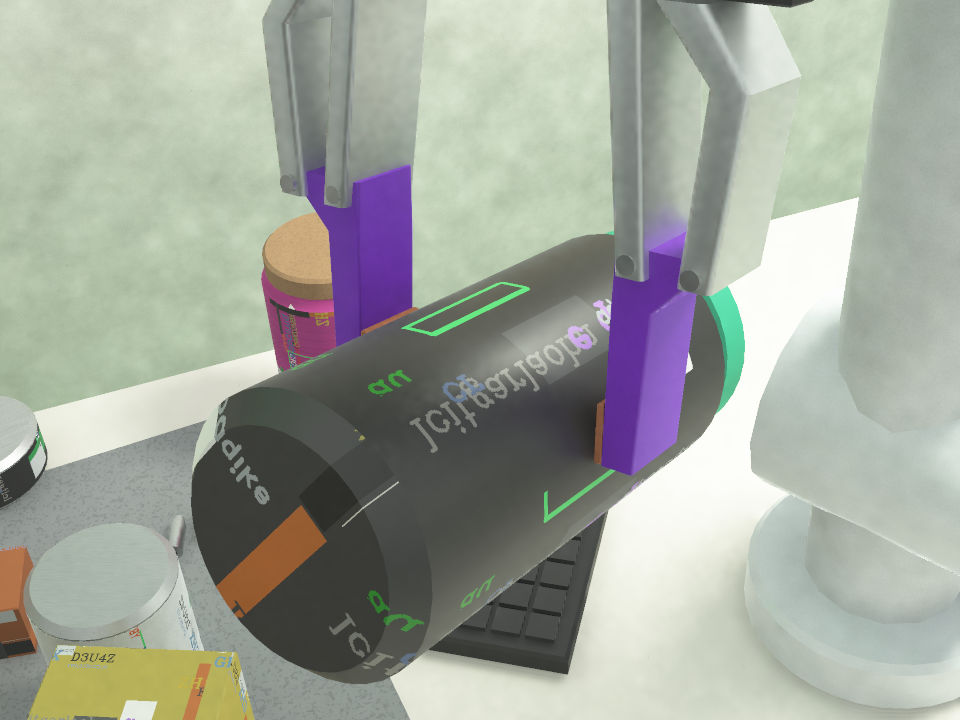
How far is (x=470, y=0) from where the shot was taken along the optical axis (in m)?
1.148

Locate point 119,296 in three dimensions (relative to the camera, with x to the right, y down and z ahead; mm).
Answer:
(-325, -57, 1200)

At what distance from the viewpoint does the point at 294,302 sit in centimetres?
77.2

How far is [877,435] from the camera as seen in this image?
61.6 cm

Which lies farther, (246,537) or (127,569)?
(127,569)

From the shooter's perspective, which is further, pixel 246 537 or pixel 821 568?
pixel 821 568

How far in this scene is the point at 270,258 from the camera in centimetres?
77.7

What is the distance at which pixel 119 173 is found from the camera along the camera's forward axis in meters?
1.129

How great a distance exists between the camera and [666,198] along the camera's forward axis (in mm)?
280

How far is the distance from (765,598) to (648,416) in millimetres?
444

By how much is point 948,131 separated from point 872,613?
282 mm

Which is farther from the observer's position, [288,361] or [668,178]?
[288,361]

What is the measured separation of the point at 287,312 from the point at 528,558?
19.77 inches

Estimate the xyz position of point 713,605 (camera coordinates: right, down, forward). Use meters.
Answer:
(0.131, 0.138, 0.750)

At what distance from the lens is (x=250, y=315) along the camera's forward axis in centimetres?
126.3

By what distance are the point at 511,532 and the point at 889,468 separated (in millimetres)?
379

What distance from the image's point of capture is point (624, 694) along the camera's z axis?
0.706 metres

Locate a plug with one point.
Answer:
(177, 534)
